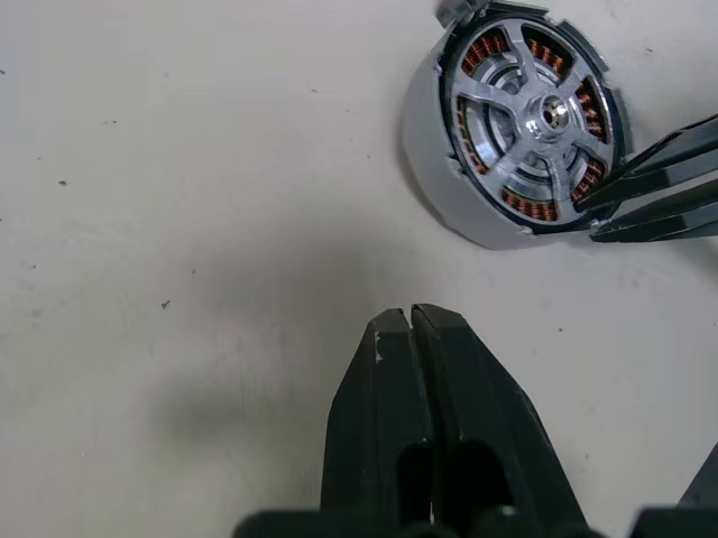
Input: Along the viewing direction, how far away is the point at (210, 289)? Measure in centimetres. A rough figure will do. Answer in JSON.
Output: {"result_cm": 13}
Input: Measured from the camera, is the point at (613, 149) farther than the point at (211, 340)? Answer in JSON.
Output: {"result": true}
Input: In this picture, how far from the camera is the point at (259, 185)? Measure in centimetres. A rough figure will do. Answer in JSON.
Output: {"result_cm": 15}
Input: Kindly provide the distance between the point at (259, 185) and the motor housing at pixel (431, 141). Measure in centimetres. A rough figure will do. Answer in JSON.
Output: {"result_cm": 6}
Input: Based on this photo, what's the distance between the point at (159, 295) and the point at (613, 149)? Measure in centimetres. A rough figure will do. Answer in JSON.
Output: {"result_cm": 17}
